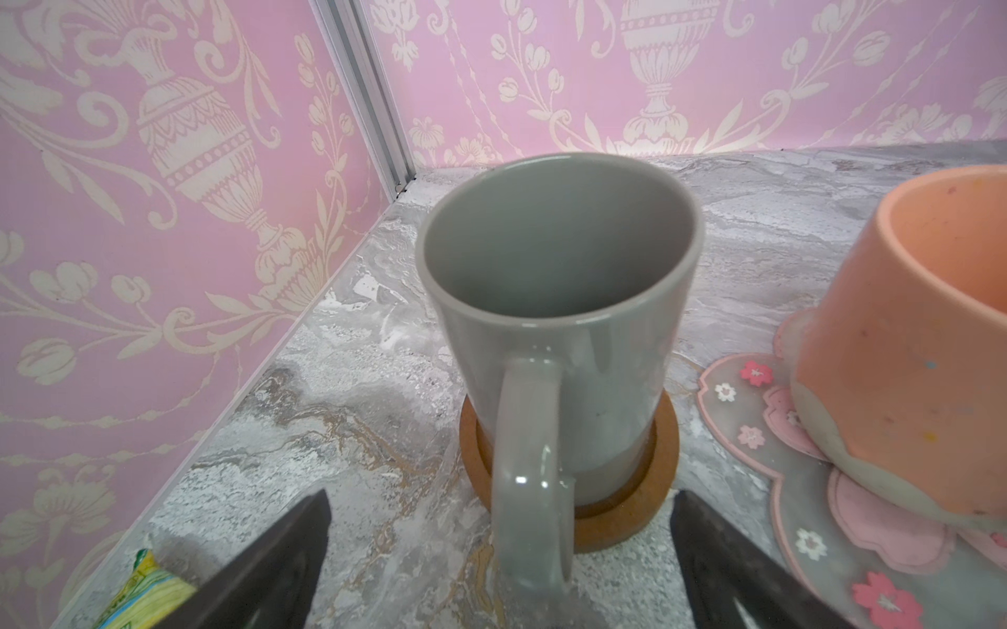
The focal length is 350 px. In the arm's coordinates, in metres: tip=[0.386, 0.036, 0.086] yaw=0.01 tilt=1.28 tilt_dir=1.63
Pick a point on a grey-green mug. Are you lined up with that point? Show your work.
Grey-green mug: pixel (561, 326)
Going straight down, the gripper lands at: (500, 508)
Offset right in the image: about 0.020 m
Offset up in the image: about 0.018 m
Image right, in the arm's axes = (cos(yaw), sin(yaw)) = (cos(0.01), sin(0.01)) = (1.000, 0.010)
Image up, in the arm's axes = (-sin(yaw), cos(yaw)) = (-0.010, 1.000)
Move = offset right * image right + offset up * image up = 0.020 * (1.000, 0.010) + 0.018 * (-0.010, 1.000) = (0.020, 0.018) m
Target = tip + move = (0.386, 0.036) + (0.020, 0.018) = (0.406, 0.054) m
Distance to move = sqrt(0.020^2 + 0.018^2) = 0.027 m
Lined up (within 0.02 m)? 0.027 >= 0.02, so no
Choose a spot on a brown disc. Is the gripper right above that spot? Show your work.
Brown disc: pixel (653, 490)
Going straight down, the gripper lands at: (500, 508)
Offset right in the image: about 0.058 m
Offset up in the image: about 0.025 m
Image right, in the arm's axes = (cos(yaw), sin(yaw)) = (cos(0.01), sin(0.01)) = (1.000, 0.010)
Image up, in the arm's axes = (-sin(yaw), cos(yaw)) = (-0.010, 1.000)
Move = offset right * image right + offset up * image up = 0.058 * (1.000, 0.010) + 0.025 * (-0.010, 1.000) = (0.058, 0.026) m
Target = tip + move = (0.386, 0.036) + (0.058, 0.026) = (0.444, 0.062) m
Distance to move = sqrt(0.058^2 + 0.026^2) = 0.064 m
Lined up (within 0.02 m)? 0.064 >= 0.02, so no
